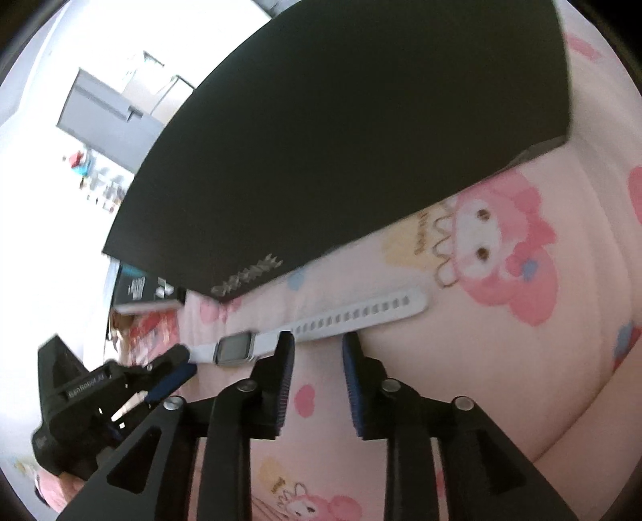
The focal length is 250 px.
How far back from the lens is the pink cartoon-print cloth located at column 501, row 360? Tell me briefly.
85 mm, roughly.
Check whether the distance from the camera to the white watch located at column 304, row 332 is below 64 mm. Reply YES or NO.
NO
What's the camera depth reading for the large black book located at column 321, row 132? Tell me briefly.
Estimated at 87 mm.
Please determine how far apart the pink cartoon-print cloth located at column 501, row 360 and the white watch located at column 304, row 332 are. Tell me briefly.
Just about 111 mm.
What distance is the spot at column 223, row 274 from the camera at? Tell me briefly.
Roughly 167 mm from the viewpoint.
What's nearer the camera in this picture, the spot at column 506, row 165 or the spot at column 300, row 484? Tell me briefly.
Should be the spot at column 506, row 165.
